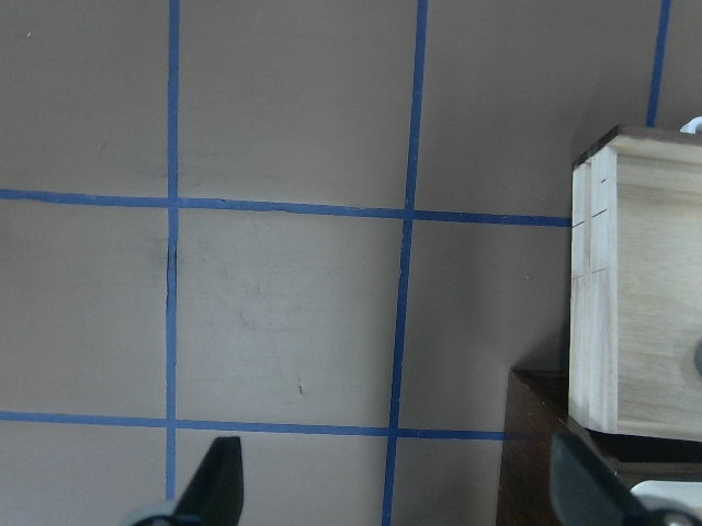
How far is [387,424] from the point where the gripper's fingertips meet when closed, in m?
0.41

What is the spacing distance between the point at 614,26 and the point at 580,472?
0.52 meters

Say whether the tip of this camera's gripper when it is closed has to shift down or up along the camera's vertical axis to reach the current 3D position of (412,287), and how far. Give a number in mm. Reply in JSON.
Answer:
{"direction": "up", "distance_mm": 31}

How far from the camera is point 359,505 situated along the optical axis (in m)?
0.57

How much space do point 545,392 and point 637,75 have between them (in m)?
0.33

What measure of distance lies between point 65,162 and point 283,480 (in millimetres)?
405

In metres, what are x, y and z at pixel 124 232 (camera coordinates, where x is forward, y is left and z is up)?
(0.520, 0.237, 0.030)

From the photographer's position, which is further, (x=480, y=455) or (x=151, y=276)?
(x=480, y=455)

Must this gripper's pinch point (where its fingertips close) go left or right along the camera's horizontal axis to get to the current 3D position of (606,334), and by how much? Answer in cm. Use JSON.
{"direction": "right", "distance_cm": 18.2}

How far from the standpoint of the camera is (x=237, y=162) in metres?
0.51

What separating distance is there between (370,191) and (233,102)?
163 millimetres

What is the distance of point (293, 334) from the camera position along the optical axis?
0.54 metres

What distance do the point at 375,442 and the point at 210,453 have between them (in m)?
0.45

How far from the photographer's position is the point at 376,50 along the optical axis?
50.3 cm

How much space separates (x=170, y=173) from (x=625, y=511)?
49.4 centimetres

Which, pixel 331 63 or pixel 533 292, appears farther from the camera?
pixel 533 292

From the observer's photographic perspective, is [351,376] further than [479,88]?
Yes

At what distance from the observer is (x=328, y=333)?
53.9cm

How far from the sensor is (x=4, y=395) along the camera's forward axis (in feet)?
1.77

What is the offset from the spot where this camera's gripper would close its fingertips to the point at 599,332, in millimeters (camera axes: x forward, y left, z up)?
(241, -181, 3)

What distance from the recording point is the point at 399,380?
548mm

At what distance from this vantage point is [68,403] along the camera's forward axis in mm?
541

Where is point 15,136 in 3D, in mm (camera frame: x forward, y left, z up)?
(504, 339, 126)

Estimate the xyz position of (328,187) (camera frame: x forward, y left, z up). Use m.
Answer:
(0.519, 0.028, 0.076)

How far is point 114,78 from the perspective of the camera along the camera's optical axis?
0.50 m
